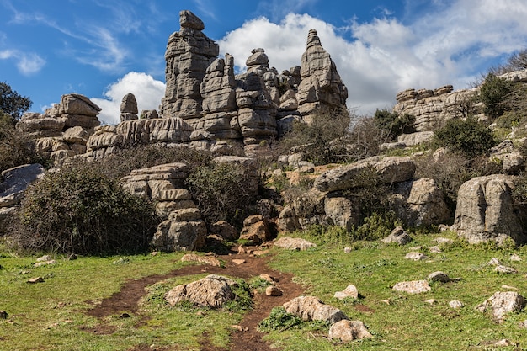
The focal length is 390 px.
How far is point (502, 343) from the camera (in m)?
6.152
